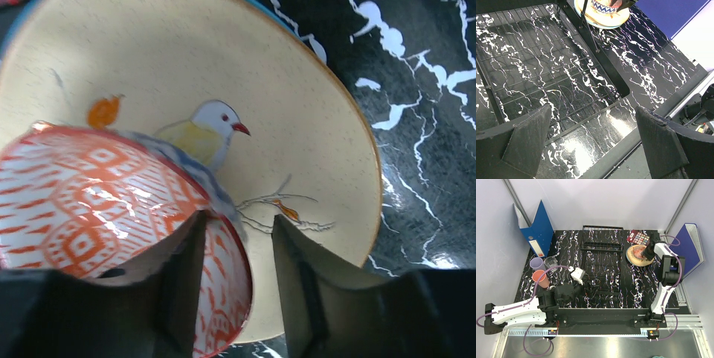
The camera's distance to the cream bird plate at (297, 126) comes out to 12.6 centimetres.
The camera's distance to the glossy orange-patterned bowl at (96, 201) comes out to 13.9 centimetres.
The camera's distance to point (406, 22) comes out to 12.4 centimetres.
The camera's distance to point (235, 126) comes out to 13.8 centimetres.
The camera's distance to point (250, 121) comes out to 13.5 centimetres.
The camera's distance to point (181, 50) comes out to 12.4 centimetres.
